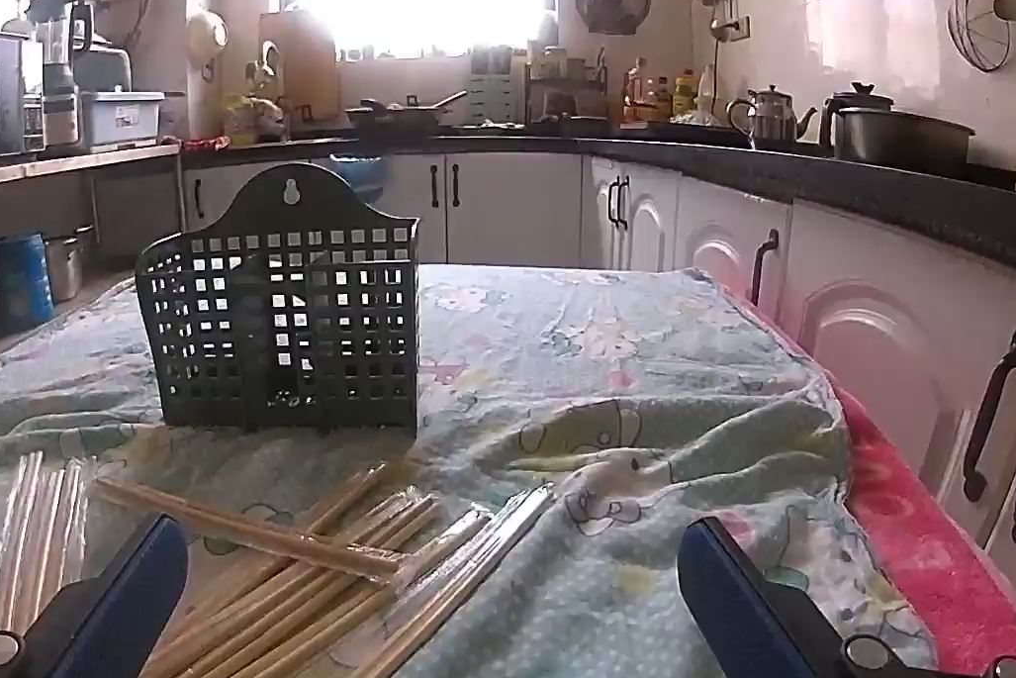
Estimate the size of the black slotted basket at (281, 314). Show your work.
Physical size ≈ 16.9 cm
Edge pixels: (277, 166), (277, 426)
Size in pixels = 426 − 166 = 260 px
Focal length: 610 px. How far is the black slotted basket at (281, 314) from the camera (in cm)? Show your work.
Distance = focal length × physical size ÷ size in pixels = 610 × 16.9 ÷ 260 = 39.6 cm
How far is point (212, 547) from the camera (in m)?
0.275
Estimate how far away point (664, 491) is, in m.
0.314
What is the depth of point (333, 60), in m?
2.135
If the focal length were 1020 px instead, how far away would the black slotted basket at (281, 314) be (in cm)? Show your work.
Distance = focal length × physical size ÷ size in pixels = 1020 × 16.9 ÷ 260 = 66.3 cm
